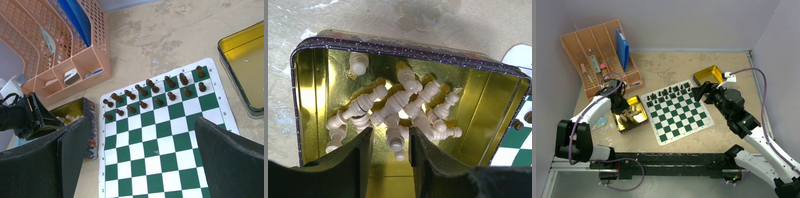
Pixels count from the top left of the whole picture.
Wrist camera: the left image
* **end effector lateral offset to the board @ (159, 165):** 1.4in right
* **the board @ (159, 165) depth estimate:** 15.3in
